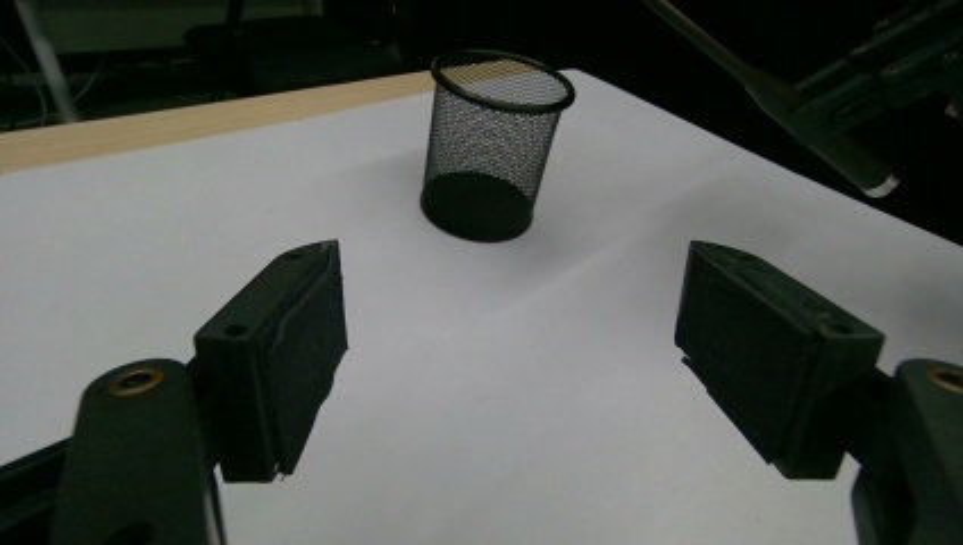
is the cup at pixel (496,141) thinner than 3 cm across no
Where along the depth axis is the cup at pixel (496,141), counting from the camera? Around 289 mm.
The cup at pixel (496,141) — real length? Around 130 mm long.
